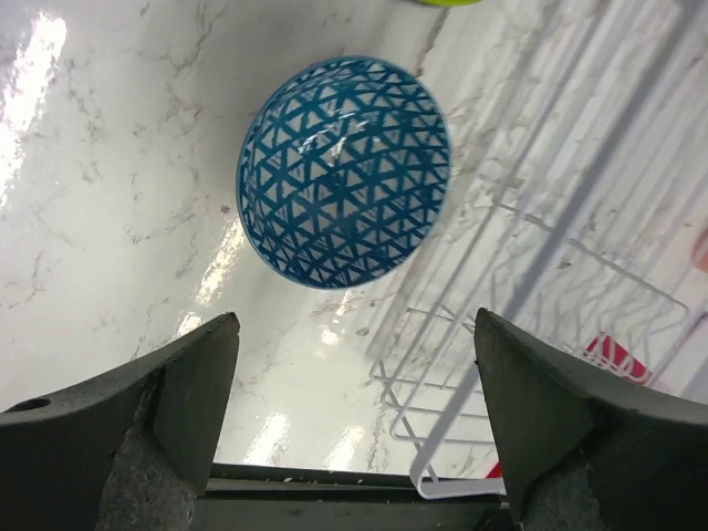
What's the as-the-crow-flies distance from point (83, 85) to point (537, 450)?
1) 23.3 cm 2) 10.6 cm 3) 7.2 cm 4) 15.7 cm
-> 1
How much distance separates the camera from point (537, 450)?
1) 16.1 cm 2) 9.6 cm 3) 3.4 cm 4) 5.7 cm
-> 2
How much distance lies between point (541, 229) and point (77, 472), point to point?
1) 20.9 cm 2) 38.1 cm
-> 2
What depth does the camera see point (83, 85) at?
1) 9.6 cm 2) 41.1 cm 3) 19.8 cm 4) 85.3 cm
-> 3
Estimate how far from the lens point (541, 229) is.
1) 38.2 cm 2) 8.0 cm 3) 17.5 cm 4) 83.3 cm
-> 1
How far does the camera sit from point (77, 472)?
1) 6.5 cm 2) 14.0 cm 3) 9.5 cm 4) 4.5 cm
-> 1
